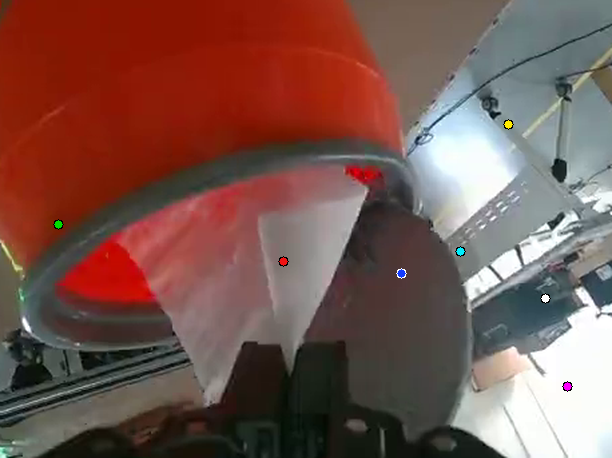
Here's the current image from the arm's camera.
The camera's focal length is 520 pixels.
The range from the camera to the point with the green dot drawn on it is 0.15 metres.
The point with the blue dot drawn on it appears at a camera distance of 0.22 metres.
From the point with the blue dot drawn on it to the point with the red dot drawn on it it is 0.08 metres.
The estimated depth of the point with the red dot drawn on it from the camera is 0.16 metres.
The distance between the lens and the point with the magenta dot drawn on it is 4.64 metres.
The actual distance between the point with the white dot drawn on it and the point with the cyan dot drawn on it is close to 0.50 metres.
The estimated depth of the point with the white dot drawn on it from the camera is 2.43 metres.
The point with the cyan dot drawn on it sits 2.76 metres from the camera.
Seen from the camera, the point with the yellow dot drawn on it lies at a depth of 2.32 metres.
